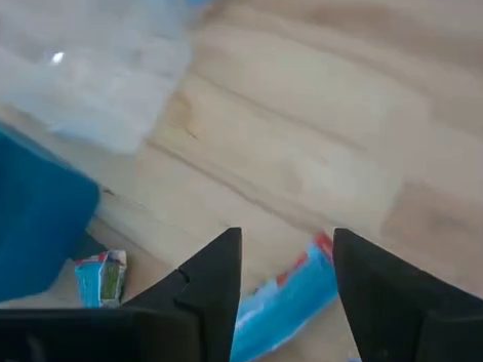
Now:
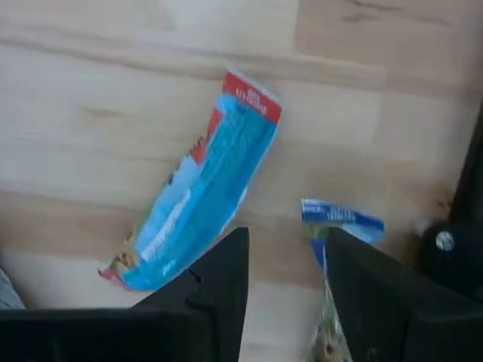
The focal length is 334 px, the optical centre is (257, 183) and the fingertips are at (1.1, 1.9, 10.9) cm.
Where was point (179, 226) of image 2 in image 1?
[246, 328]
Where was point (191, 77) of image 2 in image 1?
[297, 227]
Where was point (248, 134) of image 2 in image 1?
[321, 281]
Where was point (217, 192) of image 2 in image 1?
[284, 314]
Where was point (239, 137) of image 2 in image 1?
[313, 280]
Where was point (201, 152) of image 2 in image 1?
[284, 280]
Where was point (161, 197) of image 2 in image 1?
[244, 302]
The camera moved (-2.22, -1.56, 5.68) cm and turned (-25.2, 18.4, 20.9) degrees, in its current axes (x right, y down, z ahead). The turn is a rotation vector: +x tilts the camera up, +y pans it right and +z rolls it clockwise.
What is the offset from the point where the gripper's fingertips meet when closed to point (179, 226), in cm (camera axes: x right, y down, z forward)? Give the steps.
Same point in image 1: (246, 328)
Lens distortion: small
With the camera's turn undone = (246, 328) rotated by (25.2, -18.4, -20.9) degrees = (166, 191)
Shift in y = 191 - 226 = -35 px
Pixels from centre = 191 - 183 = 8 px
Depth = (focal length * move down - pixels from centre * move ahead) / shift = (334 * (-1.56) - 8 * 5.68) / (-35) = (-521.04 - 45.44) / (-35) = -566.48 / (-35) = 16.2 cm
Right of the camera = (x - centre x) * depth / focal length = (179 - 257) * 16.2 / 334 = -3.8 cm
Down from the camera = (y - centre y) * depth / focal length = (226 - 183) * 16.2 / 334 = 2.1 cm
Offset = (right, down, depth) - fingertips = (-3.8, 2.1, 16.2) - (1.1, 1.9, 10.9) = (-4.9, 0.2, 5.3) cm
If I closed now, would that point be between the fingertips? no
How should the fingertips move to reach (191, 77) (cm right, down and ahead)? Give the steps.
Same point in image 1: (297, 227)
Lens distortion: small, but the parallax is too slight for a reliable depth
Estimated depth ~ 17.8 cm
Right of the camera = (x - centre x) * depth / focal length = (191 - 257) * 17.8 / 334 = -3.5 cm
Down from the camera = (y - centre y) * depth / focal length = (77 - 183) * 17.8 / 334 = -5.6 cm
Offset = (right, down, depth) - fingertips = (-3.5, -5.6, 17.8) - (1.1, 1.9, 10.9) = (-4.6, -7.5, 6.9) cm
If I closed now, would that point be between the fingertips? no
